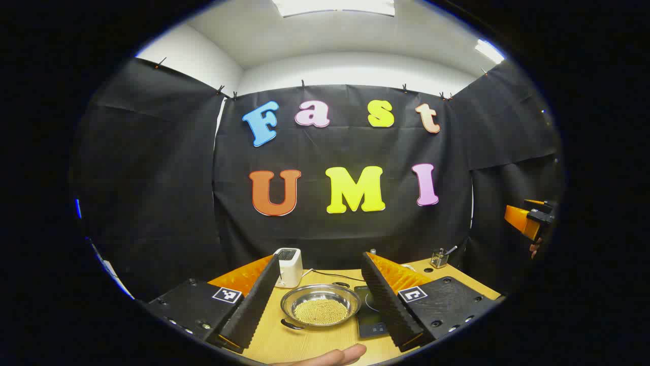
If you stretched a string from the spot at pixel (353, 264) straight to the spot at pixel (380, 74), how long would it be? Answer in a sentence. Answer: In the real scene, the spot at pixel (353, 264) and the spot at pixel (380, 74) are separated by 183.2 centimeters, point to point.
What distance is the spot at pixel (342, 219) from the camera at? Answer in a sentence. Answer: Relative to the camera, the spot at pixel (342, 219) sits at a depth of 91.3 centimeters.
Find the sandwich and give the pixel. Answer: I don't see the sandwich anywhere in the frame.
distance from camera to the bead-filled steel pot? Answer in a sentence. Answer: The camera is separated from the bead-filled steel pot by 45.2 centimeters.
